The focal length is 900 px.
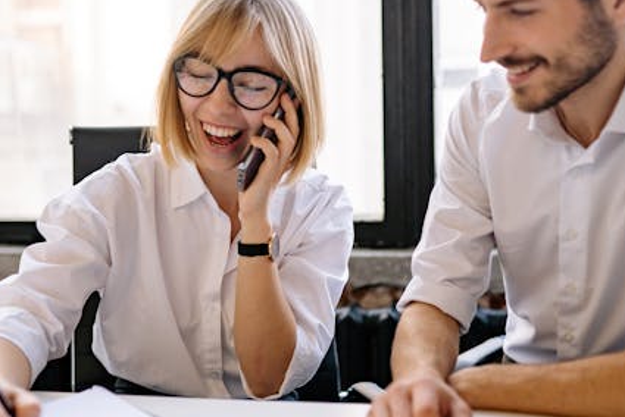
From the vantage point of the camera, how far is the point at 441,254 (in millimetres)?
1470

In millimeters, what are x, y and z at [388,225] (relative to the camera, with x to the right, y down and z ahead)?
(200, 45, 2344)

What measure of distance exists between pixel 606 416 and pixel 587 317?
0.37 metres

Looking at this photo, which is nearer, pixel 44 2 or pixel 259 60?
pixel 259 60

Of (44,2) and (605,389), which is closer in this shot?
(605,389)

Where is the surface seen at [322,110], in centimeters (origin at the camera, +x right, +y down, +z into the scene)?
(2, -18, 169)

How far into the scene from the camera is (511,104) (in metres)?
1.47

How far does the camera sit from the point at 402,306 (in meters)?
1.48

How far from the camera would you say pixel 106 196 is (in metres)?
1.57

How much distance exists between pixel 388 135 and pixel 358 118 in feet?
0.34

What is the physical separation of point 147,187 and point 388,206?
0.88 m

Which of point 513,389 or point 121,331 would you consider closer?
point 513,389

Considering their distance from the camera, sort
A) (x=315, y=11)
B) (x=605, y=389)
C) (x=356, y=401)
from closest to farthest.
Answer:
(x=605, y=389)
(x=356, y=401)
(x=315, y=11)

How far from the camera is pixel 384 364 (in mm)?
2208

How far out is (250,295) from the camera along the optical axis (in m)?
1.50

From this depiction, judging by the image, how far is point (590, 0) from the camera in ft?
4.17

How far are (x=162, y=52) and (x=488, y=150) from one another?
127 cm

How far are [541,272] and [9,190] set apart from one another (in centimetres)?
170

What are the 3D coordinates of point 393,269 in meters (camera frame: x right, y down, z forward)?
(0.20, 0.15, 2.26)

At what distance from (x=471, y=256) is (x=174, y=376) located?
0.56 metres

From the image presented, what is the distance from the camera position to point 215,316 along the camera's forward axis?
1.59 meters

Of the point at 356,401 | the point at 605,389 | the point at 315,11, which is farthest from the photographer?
the point at 315,11

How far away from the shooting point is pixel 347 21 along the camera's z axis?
235 centimetres
